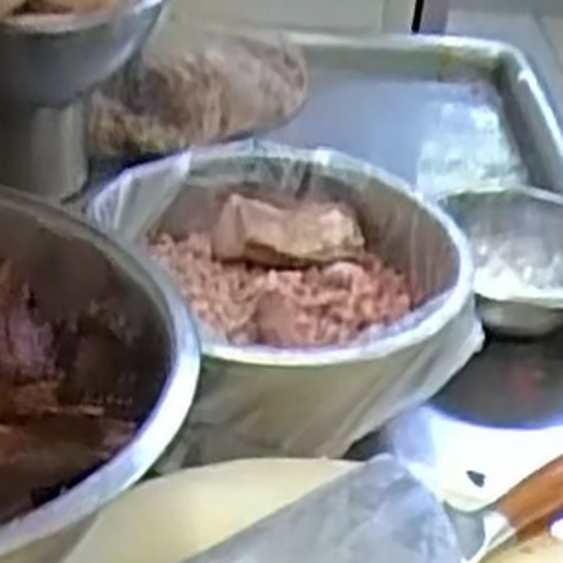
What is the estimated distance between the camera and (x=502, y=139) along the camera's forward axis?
47.67 inches

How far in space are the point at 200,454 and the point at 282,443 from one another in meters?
0.051

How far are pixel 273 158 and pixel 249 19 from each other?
41.9 cm

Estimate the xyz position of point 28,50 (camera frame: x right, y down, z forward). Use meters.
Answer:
(-0.195, -0.178, 0.932)

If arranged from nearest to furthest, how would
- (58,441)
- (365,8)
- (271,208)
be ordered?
1. (58,441)
2. (271,208)
3. (365,8)

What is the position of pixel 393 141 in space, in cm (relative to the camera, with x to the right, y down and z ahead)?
(11.1, -13.9, 124.4)

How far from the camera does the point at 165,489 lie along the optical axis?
641 mm

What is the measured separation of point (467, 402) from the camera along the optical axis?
88.2 cm

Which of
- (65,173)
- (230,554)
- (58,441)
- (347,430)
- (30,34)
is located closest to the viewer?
(58,441)

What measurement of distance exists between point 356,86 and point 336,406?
59.8 cm

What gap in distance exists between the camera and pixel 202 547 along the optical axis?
0.631 metres

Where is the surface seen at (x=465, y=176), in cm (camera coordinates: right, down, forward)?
(17.6, -9.9, 119.2)

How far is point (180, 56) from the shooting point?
1082 millimetres

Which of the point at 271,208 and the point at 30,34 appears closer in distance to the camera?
the point at 271,208

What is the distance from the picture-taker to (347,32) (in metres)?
1.299

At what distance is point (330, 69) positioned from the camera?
1298 mm

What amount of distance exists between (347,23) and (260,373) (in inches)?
26.79

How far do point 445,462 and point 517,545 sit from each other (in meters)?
0.254

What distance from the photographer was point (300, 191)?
0.894 m

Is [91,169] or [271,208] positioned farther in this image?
[91,169]

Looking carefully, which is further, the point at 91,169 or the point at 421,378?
the point at 91,169

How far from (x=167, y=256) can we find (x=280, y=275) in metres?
0.085

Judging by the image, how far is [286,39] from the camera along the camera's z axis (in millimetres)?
1317
